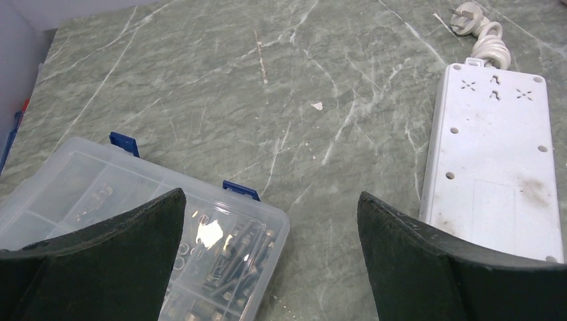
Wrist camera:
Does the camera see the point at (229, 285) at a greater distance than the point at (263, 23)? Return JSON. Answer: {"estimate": false}
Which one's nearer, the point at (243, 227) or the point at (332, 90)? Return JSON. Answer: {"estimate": "point at (243, 227)"}
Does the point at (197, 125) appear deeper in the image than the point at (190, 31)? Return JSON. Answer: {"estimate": false}
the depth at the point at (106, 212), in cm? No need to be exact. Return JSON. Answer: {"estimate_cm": 21}
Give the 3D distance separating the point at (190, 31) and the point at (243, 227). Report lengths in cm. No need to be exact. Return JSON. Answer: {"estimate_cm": 31}
